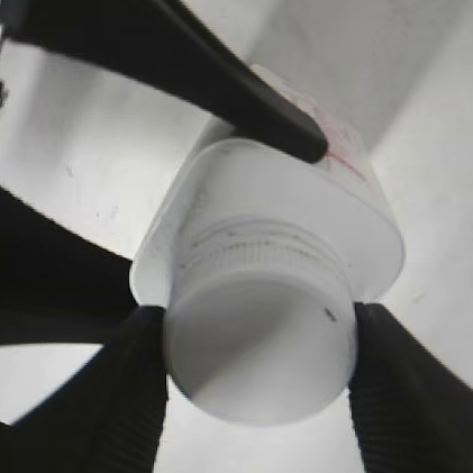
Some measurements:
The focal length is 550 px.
(1) Would the white ribbed cap make it through a 49 mm-wide passage? Answer in JSON.
Solution: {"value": true}
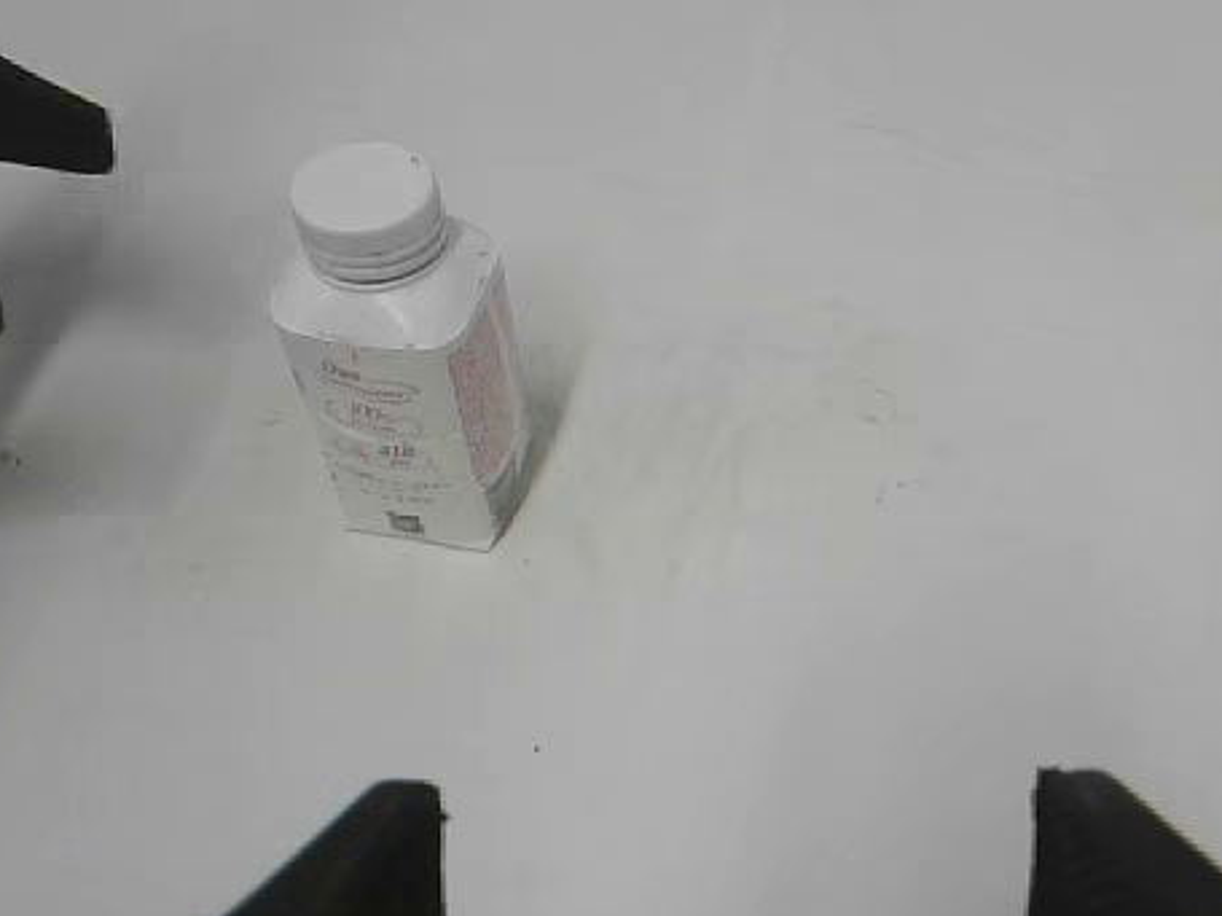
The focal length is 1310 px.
(2) Would the bottle make it through a 29 mm-wide passage? Answer in JSON.
Solution: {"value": false}
